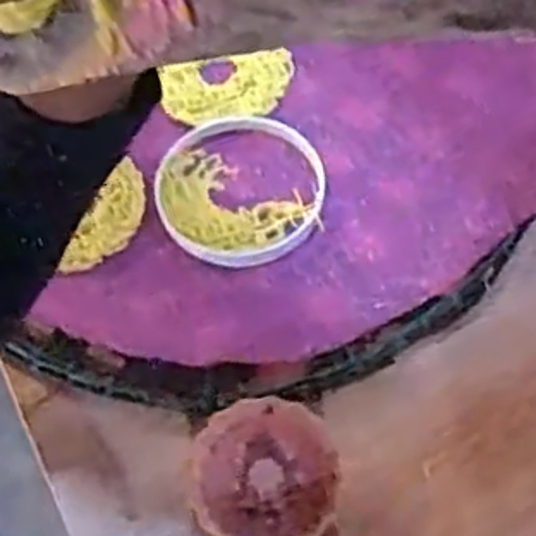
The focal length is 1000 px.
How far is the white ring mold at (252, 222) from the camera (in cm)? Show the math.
Edge pixels: (152, 190), (327, 190)
Real size ≈ 9.3 cm
Size in pixels = 327 - 152 = 175 px
Distance = focal length * real size / size in pixels = 1000 * 9.3 / 175 = 53.1 cm
